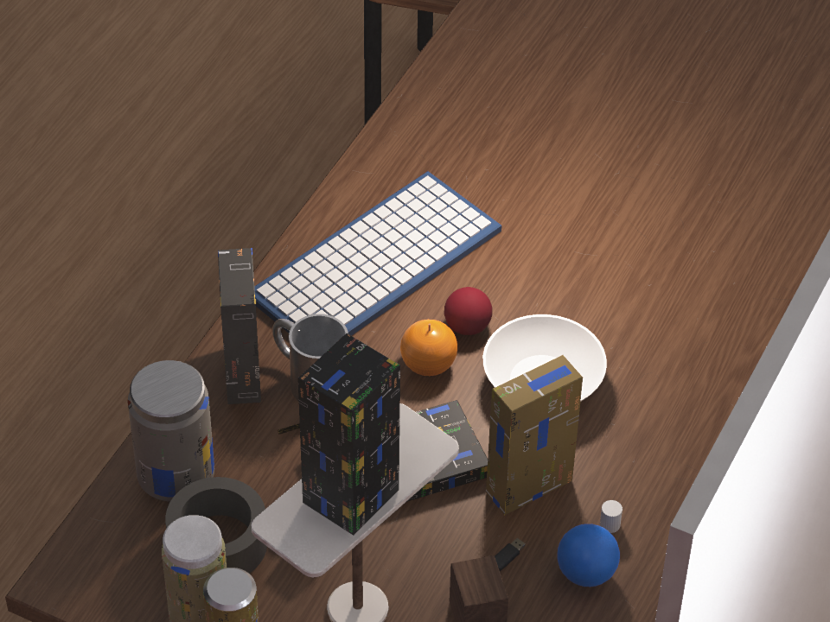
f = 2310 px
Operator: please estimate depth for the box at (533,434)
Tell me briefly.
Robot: 2.45 m from the camera.
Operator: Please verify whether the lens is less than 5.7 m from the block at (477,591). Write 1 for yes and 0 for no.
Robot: 1
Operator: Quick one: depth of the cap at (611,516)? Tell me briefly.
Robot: 2.50 m or so.
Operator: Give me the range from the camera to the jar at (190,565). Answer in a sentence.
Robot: That's 2.31 m.
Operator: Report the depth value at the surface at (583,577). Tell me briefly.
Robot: 2.43 m from the camera.
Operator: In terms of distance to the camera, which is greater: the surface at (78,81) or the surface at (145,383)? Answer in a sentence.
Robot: That's the surface at (78,81).
